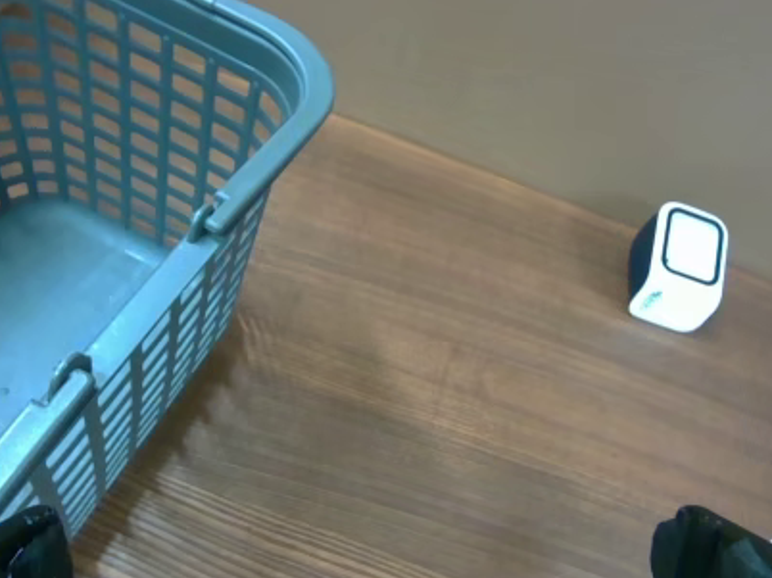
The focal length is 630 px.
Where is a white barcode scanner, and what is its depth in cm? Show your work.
Location: (680, 248)
Opposite edges: (670, 328), (684, 204)
Apparent span = sqrt((684 - 670)^2 + (328 - 204)^2) = 125 px
Physical span: about 14.4 cm
Depth = focal length * physical span / apparent span = 630 * 14.4 / 125 = 72.6 cm
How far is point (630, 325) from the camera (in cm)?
71.9
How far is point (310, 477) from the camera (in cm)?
53.0
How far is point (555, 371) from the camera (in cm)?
65.6
